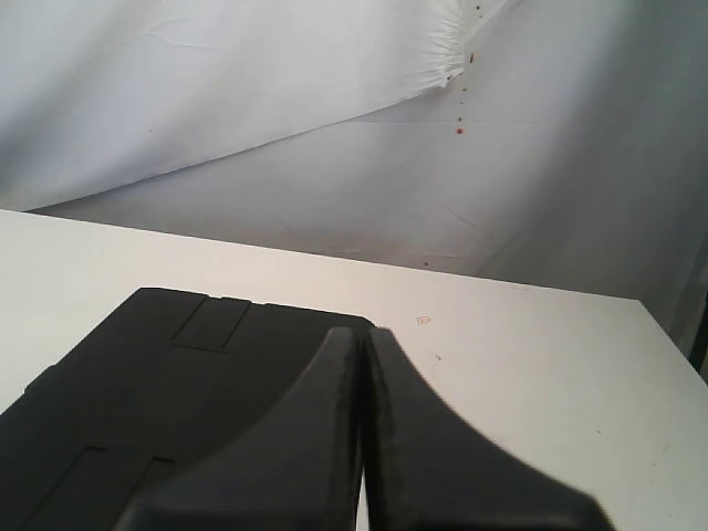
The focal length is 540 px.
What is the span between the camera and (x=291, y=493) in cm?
5.6

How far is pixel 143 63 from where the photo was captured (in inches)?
35.70

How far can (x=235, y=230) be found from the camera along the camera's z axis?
1012 mm

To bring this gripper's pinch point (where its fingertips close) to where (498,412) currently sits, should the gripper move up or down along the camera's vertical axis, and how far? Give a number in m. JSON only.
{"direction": "down", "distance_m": 0.109}

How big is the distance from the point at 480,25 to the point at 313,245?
18.23 inches

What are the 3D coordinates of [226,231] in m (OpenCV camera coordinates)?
(-0.236, -0.023, 1.015)

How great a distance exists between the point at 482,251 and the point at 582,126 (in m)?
0.264

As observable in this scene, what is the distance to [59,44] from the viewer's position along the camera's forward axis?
0.900 metres

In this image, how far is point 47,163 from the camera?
0.981m

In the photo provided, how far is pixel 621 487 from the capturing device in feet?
1.317

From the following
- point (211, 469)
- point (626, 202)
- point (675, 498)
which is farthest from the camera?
point (626, 202)

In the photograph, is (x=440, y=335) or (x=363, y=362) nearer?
(x=363, y=362)

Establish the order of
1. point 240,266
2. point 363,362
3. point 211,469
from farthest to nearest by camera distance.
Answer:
point 240,266 → point 363,362 → point 211,469

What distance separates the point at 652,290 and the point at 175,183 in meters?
0.876

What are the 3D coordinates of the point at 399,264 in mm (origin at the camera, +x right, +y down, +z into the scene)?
(87, 39, 1007)

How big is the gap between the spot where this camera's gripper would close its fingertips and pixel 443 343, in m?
0.448

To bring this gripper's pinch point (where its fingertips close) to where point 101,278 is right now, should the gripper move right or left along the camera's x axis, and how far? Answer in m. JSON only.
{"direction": "left", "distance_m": 0.275}

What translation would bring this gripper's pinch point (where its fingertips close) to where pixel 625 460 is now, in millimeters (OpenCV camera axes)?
(210, 135, 307)

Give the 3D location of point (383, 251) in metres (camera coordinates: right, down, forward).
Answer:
(0.056, 0.014, 1.001)

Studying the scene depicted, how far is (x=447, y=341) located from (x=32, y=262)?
463mm

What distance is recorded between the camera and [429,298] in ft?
2.104

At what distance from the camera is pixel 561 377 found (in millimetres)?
521

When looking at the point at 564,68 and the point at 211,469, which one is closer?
the point at 211,469

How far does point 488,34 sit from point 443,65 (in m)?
0.099

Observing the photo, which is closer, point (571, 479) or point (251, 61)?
point (571, 479)

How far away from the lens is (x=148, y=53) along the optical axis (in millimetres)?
900

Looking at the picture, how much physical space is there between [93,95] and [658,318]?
1074 mm
